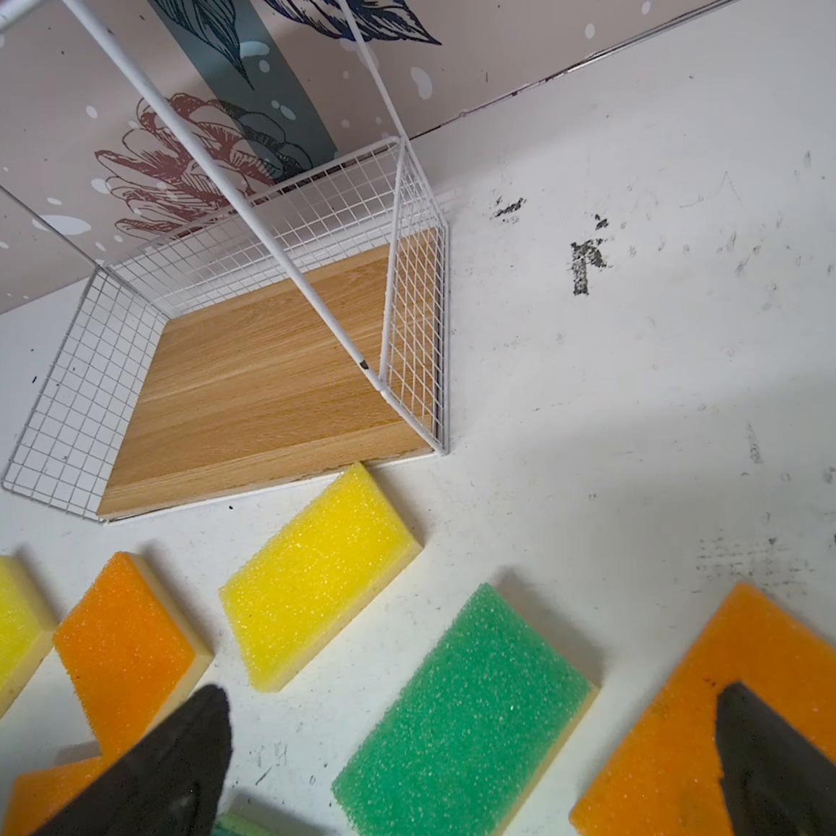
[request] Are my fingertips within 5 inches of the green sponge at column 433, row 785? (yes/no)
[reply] no
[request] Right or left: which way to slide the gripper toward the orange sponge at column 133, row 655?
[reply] left
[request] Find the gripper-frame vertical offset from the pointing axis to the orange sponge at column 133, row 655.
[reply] down by 17.4 centimeters
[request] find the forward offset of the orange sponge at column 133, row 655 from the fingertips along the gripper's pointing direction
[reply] 15.9 centimeters
